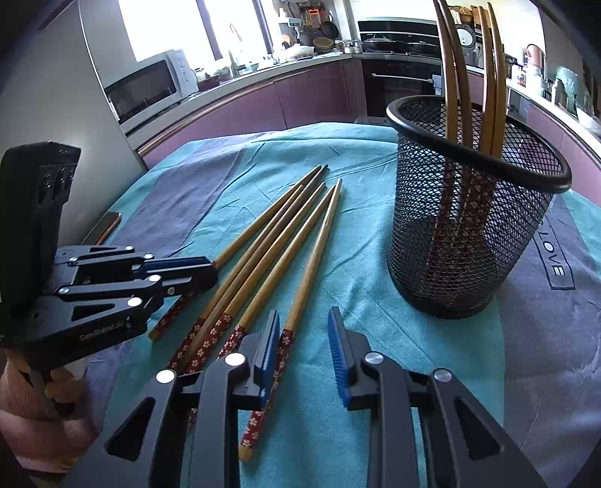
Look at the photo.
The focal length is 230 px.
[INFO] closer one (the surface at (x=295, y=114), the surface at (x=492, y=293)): the surface at (x=492, y=293)
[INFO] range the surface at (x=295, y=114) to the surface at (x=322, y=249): 120.4 centimetres
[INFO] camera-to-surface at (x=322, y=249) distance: 15.8 centimetres
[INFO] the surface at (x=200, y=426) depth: 4.6 centimetres
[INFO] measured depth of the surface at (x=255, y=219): 19.6 centimetres
